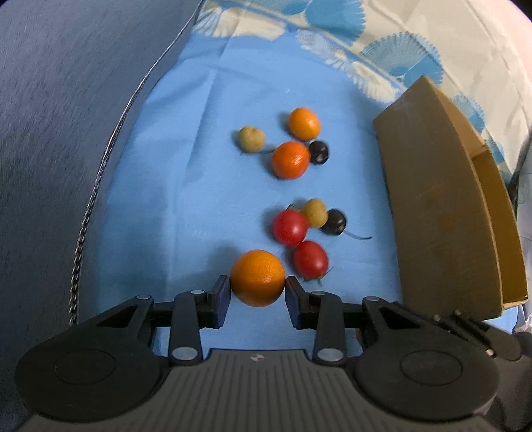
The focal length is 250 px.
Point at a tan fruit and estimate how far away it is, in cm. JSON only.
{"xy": [315, 210], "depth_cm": 22.3}
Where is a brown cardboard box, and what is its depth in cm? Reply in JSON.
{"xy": [459, 246], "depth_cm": 20.0}
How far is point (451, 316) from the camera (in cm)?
15.9
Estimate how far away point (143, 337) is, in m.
0.07
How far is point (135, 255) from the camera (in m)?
0.17
